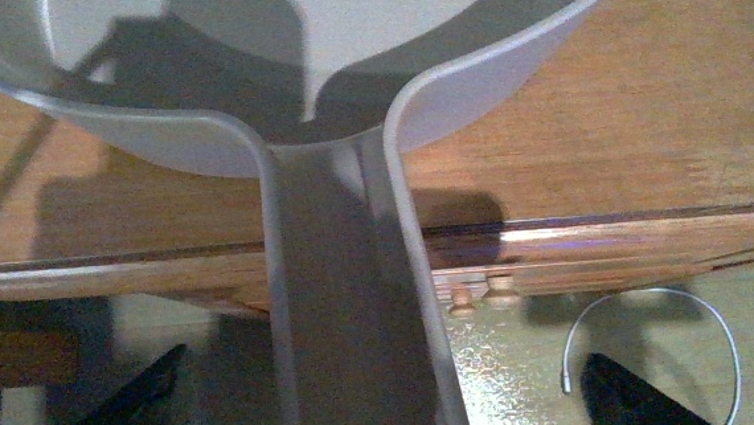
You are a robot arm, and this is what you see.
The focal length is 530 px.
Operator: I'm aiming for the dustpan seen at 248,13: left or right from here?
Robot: My answer: left.
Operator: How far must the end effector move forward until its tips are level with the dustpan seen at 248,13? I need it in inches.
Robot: 5.3 inches forward.
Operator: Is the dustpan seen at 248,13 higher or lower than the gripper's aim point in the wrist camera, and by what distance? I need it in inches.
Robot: A correction of 2.0 inches up.
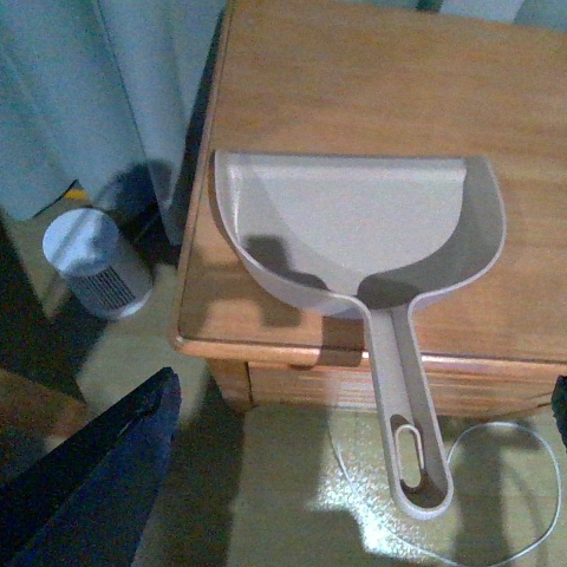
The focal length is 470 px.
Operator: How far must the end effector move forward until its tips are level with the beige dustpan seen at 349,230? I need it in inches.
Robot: 11.4 inches forward.
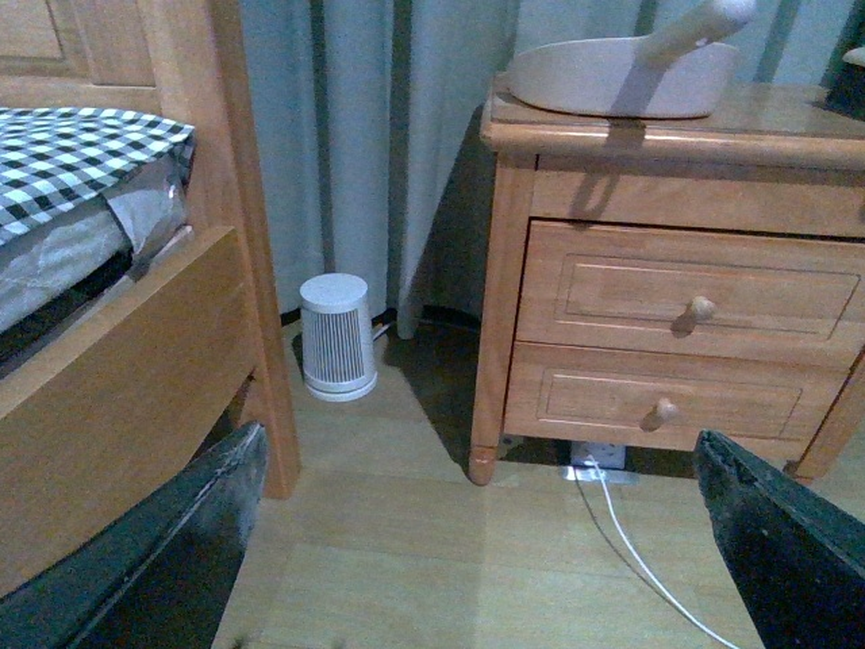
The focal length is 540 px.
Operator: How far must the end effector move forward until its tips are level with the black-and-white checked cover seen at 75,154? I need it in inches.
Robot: 12.0 inches forward.
